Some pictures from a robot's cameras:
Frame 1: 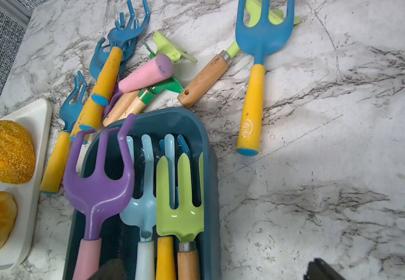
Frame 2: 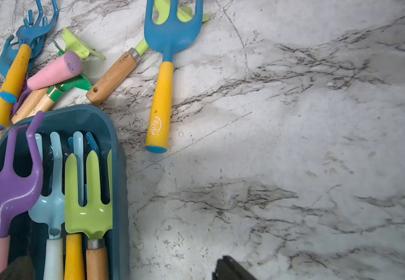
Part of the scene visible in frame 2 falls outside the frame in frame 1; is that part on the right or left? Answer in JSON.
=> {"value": "right"}
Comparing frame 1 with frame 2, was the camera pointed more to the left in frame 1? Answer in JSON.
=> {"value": "yes"}
